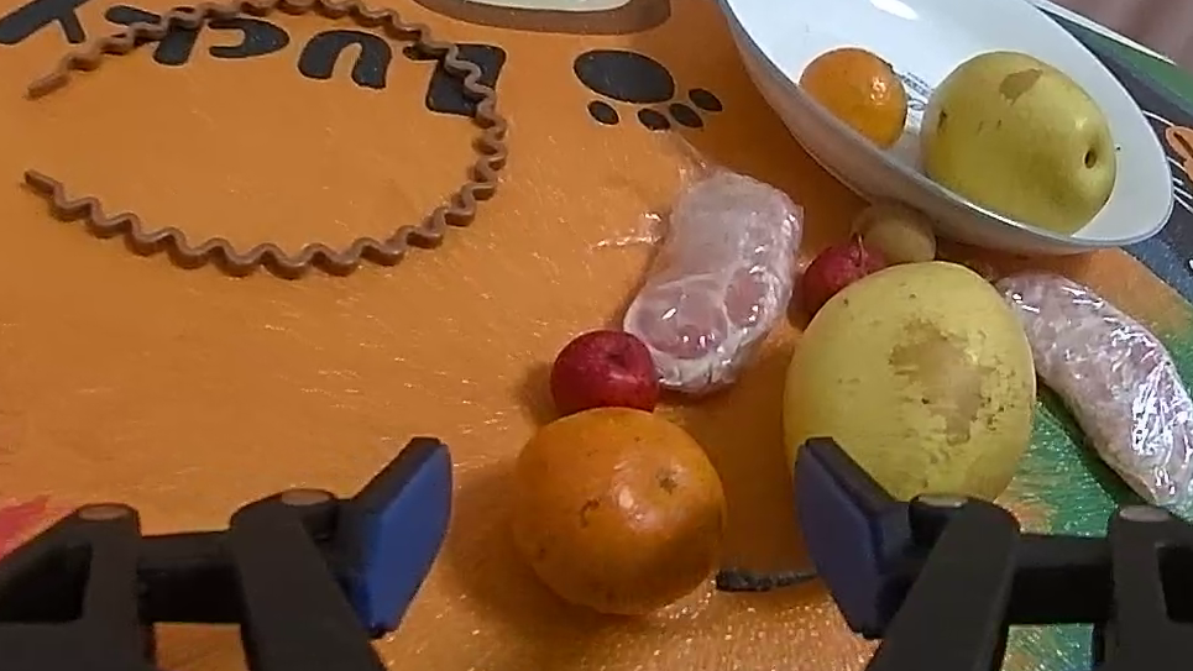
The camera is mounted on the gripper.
Query: Work out how far the small orange near (619, 504) is from the camera's viewpoint. Reply in plain English.
Result: The estimated depth of the small orange near (619, 504) from the camera is 161 mm.
Query: How wide is the small orange near (619, 504) where the fingers would close on it? Reply in plain English.
Result: The estimated width of the small orange near (619, 504) is 40 mm.
Query: How much is the distance from the small orange near (619, 504) to the red fruit near (606, 365)? Reply in plain English.
Result: The real-world distance between the small orange near (619, 504) and the red fruit near (606, 365) is approximately 49 mm.
